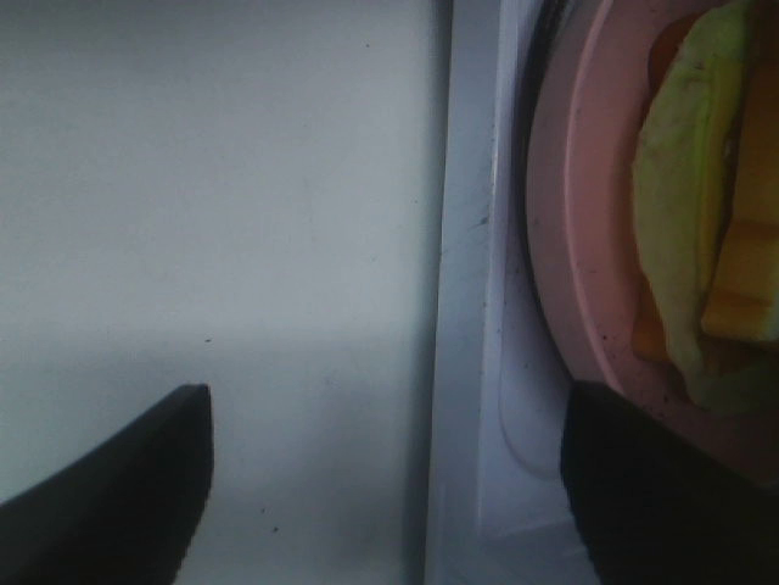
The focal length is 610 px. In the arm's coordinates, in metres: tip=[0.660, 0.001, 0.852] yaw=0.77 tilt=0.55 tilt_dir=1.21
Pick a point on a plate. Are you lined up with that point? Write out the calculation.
Plate: at (573, 233)
Going straight down, the gripper lands at: (234, 319)
Gap right in the image: about 0.073 m
Gap up in the image: about 0.034 m
Image right, in the arm's axes = (cos(yaw), sin(yaw)) = (cos(0.77), sin(0.77)) = (0.718, 0.696)
Image up, in the arm's axes = (-sin(yaw), cos(yaw)) = (-0.696, 0.718)
Move = gap right * image right + gap up * image up = 0.073 * (0.718, 0.696) + 0.034 * (-0.696, 0.718) = (0.029, 0.075) m
Goal = tip + move = (0.660, 0.001) + (0.029, 0.075) = (0.689, 0.076) m
Distance to move = sqrt(0.029^2 + 0.075^2) = 0.080 m
Lined up (within 0.02 m)? 0.080 >= 0.02, so no
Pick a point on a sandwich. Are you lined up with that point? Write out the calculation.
Sandwich: at (701, 207)
Going straight down, the gripper lands at: (234, 319)
Gap right in the image: about 0.147 m
Gap up in the image: about 0.040 m
Image right, in the arm's axes = (cos(yaw), sin(yaw)) = (cos(0.77), sin(0.77)) = (0.718, 0.696)
Image up, in the arm's axes = (-sin(yaw), cos(yaw)) = (-0.696, 0.718)
Move = gap right * image right + gap up * image up = 0.147 * (0.718, 0.696) + 0.040 * (-0.696, 0.718) = (0.078, 0.131) m
Goal = tip + move = (0.660, 0.001) + (0.078, 0.131) = (0.738, 0.132) m
Distance to move = sqrt(0.078^2 + 0.131^2) = 0.152 m
Lined up (within 0.02 m)? 0.152 >= 0.02, so no
